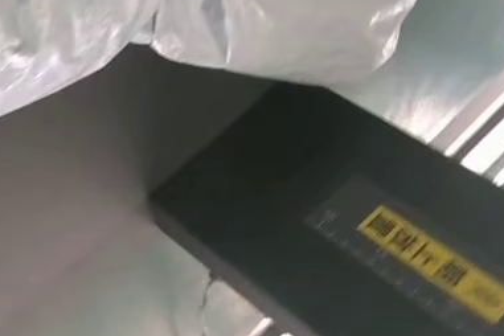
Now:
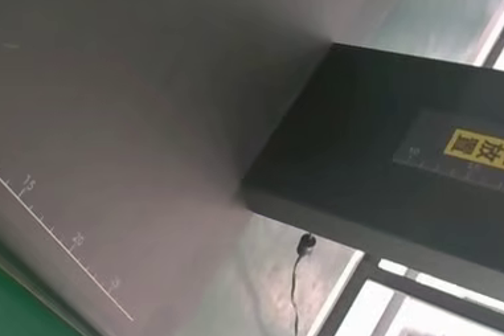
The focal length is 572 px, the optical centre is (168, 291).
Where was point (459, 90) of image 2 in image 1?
[398, 165]
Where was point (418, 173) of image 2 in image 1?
[326, 244]
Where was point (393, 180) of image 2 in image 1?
[299, 243]
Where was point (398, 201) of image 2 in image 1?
[297, 268]
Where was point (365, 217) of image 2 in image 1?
[258, 275]
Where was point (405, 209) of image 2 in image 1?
[300, 279]
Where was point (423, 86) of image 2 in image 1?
[365, 149]
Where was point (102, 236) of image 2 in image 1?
out of view
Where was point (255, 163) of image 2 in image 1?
[171, 181]
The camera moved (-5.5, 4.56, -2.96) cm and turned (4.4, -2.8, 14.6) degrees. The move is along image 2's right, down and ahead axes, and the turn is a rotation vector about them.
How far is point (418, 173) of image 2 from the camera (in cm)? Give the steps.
Match in image 1: (326, 244)
Lens distortion: small
Corrected for the turn = (326, 244) rotated by (-4.4, 2.8, -14.6) degrees = (344, 245)
Parallax in x = 344 - 418 = -74 px
Pixels from centre = 344 - 168 = 176 px
Depth = (focal length * move right - pixels from centre * move ahead) / parallax = (572 * (-5.5) - 176 * (-2.96)) / (-74) = (-3146 - (-520.96)) / (-74) = -2625.04 / (-74) = 35.5 cm
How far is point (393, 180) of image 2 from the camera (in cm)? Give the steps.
Match in image 1: (299, 243)
Lens distortion: small
Corrected for the turn = (299, 243) rotated by (-4.4, 2.8, -14.6) degrees = (317, 251)
Parallax in x = 317 - 393 = -76 px
Pixels from centre = 317 - 168 = 149 px
Depth = (focal length * move right - pixels from centre * move ahead) / parallax = (572 * (-5.5) - 149 * (-2.96)) / (-76) = (-3146 - (-441.04)) / (-76) = -2704.96 / (-76) = 35.6 cm
